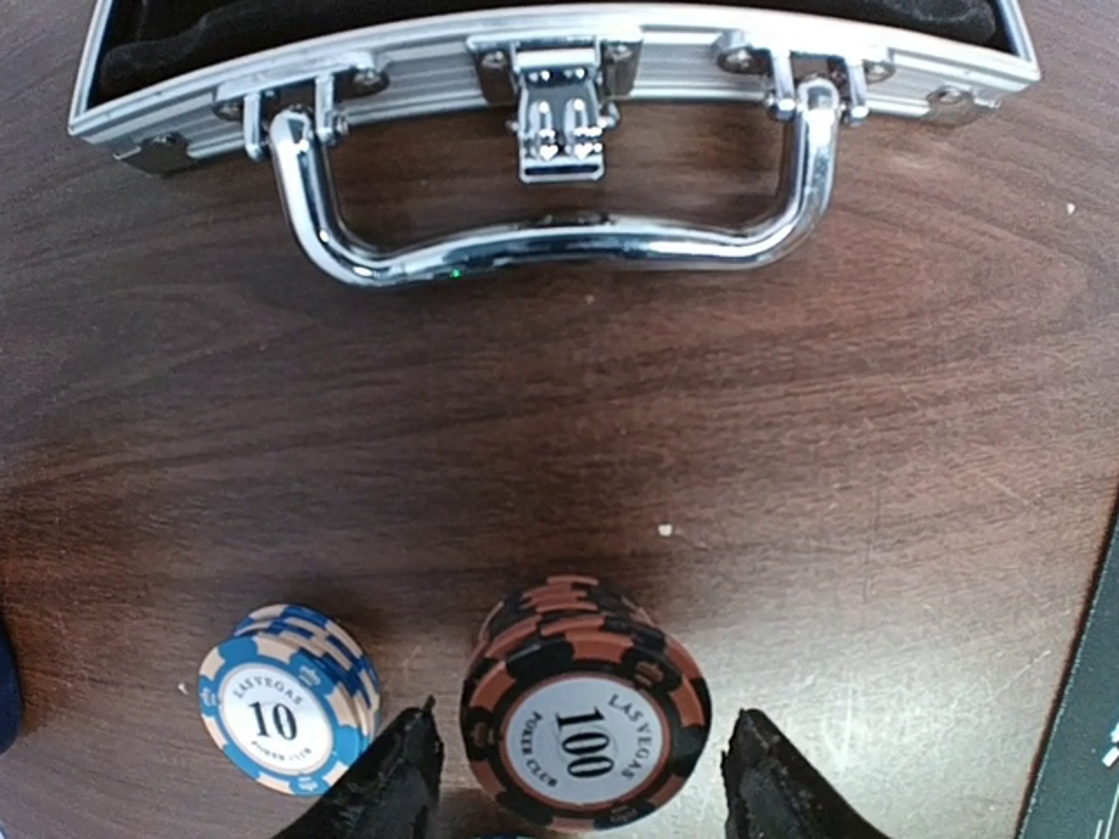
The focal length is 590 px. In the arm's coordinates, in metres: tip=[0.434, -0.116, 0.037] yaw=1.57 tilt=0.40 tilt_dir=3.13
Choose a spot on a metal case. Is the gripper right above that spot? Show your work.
Metal case: at (562, 65)
Going straight down, the gripper lands at: (580, 742)
Offset right in the picture ≈ -0.004 m
Offset up in the picture ≈ 0.115 m
Picture right, in the arm's axes = (cos(yaw), sin(yaw)) = (cos(1.57), sin(1.57)) = (0.001, 1.000)
Picture up, in the arm's axes = (-sin(yaw), cos(yaw)) = (-1.000, 0.001)
Move = offset right · picture right + offset up · picture up = -0.004 · (0.001, 1.000) + 0.115 · (-1.000, 0.001) = (-0.115, -0.004) m
Goal = tip + move = (0.434, -0.116) + (-0.115, -0.004) = (0.319, -0.120) m
Length of the move = √((-0.115)² + (-0.004)²) = 0.115 m
Lined up (within 0.02 m)? 0.115 ≥ 0.02, so no
